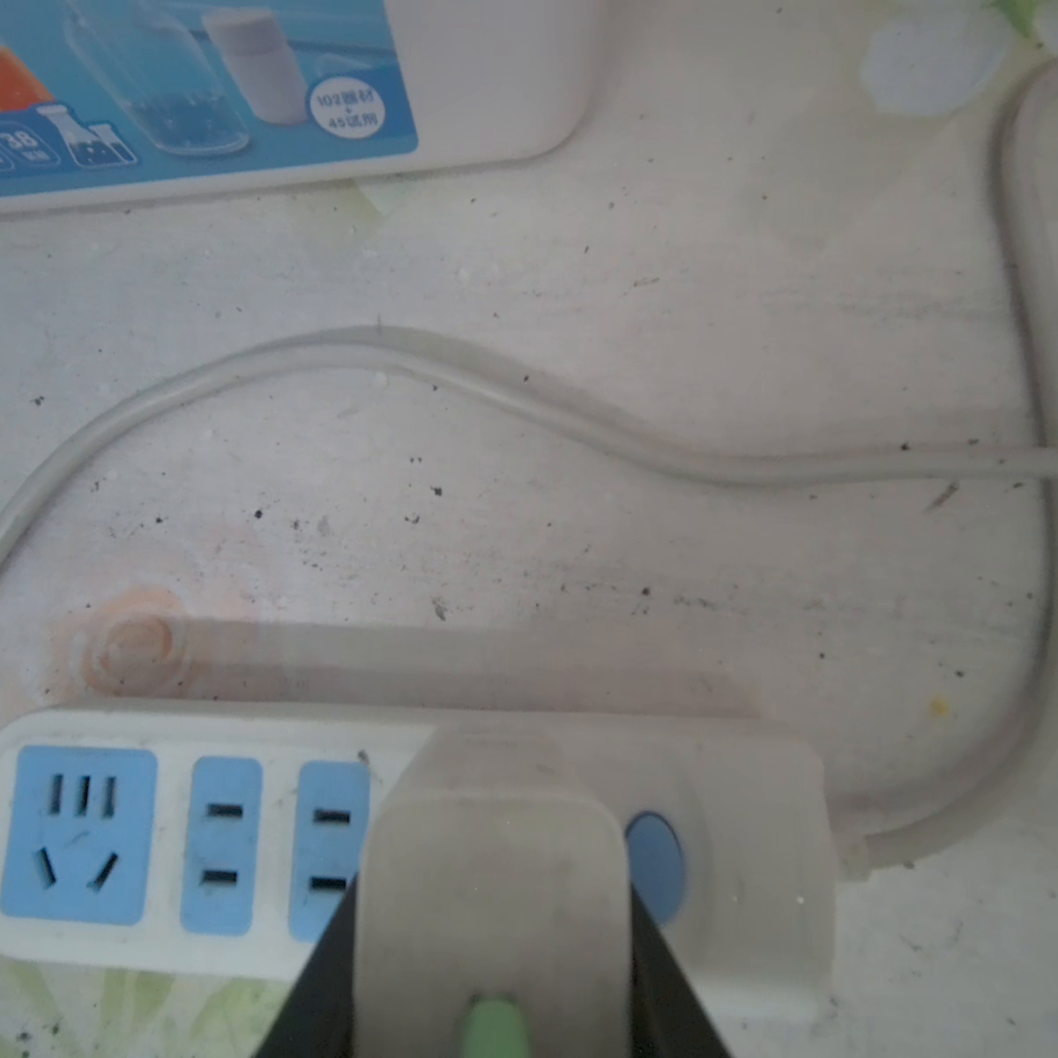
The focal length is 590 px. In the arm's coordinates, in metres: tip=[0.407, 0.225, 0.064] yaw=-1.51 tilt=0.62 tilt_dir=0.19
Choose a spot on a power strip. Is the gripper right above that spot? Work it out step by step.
Power strip: at (164, 828)
Spot straight below the gripper: (496, 891)
Gap right in the image ≈ -0.077 m
Gap up in the image ≈ -0.001 m
Image right, in the arm's axes = (cos(yaw), sin(yaw)) = (cos(-1.51), sin(-1.51)) = (0.061, -0.998)
Image up, in the arm's axes = (-sin(yaw), cos(yaw)) = (0.998, 0.061)
Move = gap right · image right + gap up · image up = -0.077 · (0.061, -0.998) + (-0.001) · (0.998, 0.061) = (-0.006, 0.077) m
Target = tip + move = (0.407, 0.225) + (-0.006, 0.077) = (0.401, 0.302) m
Distance to move = √((-0.006)² + 0.077²) = 0.077 m
Lined up (within 0.02 m)? 0.077 ≥ 0.02, so no
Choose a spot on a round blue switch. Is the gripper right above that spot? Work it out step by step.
Round blue switch: at (651, 843)
Spot straight below the gripper: (496, 891)
Gap right in the image ≈ 0.030 m
Gap up in the image ≈ -0.001 m
Image right, in the arm's axes = (cos(yaw), sin(yaw)) = (cos(-1.51), sin(-1.51)) = (0.061, -0.998)
Image up, in the arm's axes = (-sin(yaw), cos(yaw)) = (0.998, 0.061)
Move = gap right · image right + gap up · image up = 0.030 · (0.061, -0.998) + (-0.001) · (0.998, 0.061) = (0.001, -0.030) m
Target = tip + move = (0.407, 0.225) + (0.001, -0.030) = (0.408, 0.195) m
Distance to move = √(0.001² + (-0.030)²) = 0.030 m
Lined up (within 0.02 m)? 0.030 ≥ 0.02, so no
